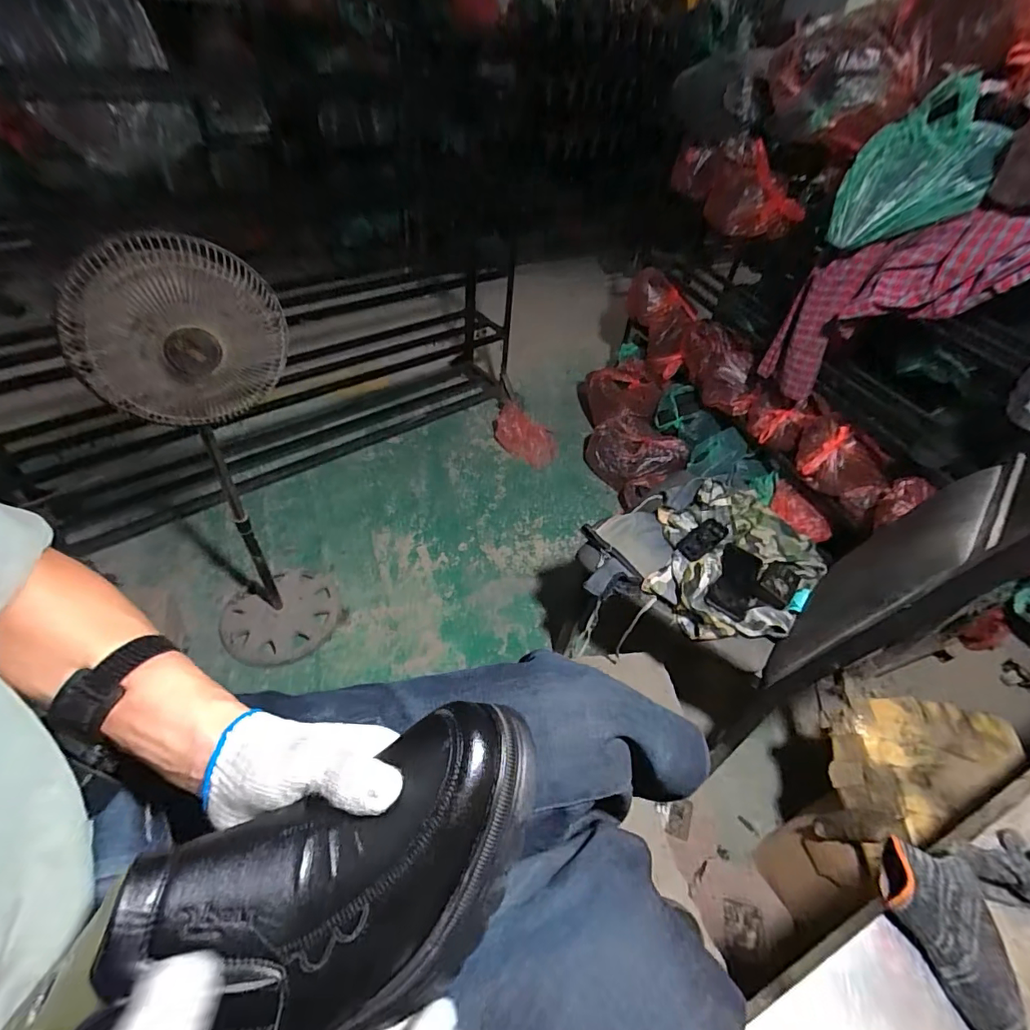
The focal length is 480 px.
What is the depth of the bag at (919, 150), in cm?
98.0
